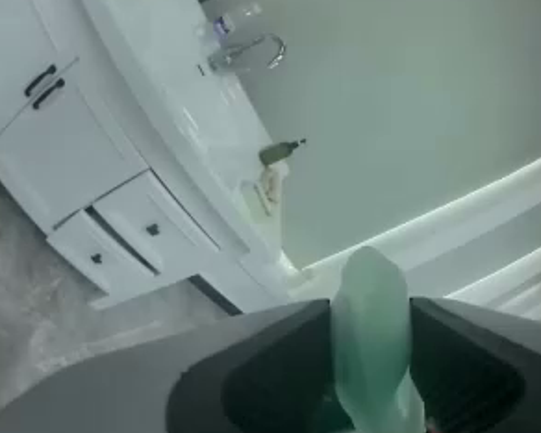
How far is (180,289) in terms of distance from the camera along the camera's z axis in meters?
1.61

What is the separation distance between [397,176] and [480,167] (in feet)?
1.77

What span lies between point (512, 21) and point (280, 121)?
4.066ft

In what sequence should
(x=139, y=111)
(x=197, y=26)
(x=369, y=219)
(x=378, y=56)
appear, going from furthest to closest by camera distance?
(x=369, y=219) → (x=378, y=56) → (x=197, y=26) → (x=139, y=111)

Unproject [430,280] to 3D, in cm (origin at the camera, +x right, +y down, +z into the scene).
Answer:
(116.2, 53.1, 188.3)

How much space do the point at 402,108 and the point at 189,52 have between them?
0.93 metres

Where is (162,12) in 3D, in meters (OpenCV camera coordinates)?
(-0.325, -0.512, 0.650)

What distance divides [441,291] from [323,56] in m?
2.00

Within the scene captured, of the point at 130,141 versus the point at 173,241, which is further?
the point at 173,241

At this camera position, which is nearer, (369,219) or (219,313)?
(369,219)

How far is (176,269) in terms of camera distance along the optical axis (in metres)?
0.90

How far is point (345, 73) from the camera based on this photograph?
1.07 m

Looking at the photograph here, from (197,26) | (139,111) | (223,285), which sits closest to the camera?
(139,111)

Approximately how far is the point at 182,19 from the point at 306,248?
4.429 ft

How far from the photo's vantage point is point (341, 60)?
1.03 meters

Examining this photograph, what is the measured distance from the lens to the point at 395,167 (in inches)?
52.68

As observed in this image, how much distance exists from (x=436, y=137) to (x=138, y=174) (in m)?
1.29

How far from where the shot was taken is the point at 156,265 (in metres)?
0.89

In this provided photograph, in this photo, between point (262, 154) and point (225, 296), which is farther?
point (225, 296)

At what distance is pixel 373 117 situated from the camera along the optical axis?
118.2cm

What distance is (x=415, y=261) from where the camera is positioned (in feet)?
5.14

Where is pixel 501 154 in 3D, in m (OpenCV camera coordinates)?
(1.315, -0.330, 1.222)

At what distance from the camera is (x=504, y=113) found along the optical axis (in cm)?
106.3
